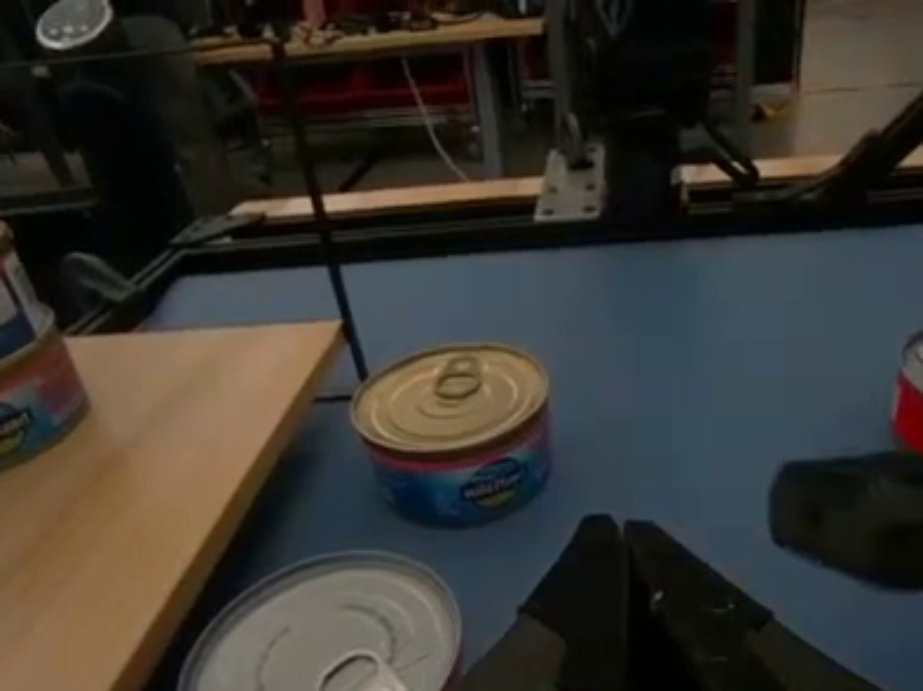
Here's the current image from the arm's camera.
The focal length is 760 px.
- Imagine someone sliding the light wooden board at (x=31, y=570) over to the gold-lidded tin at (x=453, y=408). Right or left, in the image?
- Right.
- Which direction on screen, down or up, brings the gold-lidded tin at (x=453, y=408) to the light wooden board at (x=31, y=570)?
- Down.
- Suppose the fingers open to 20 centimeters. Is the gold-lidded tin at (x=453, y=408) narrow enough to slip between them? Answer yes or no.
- Yes.
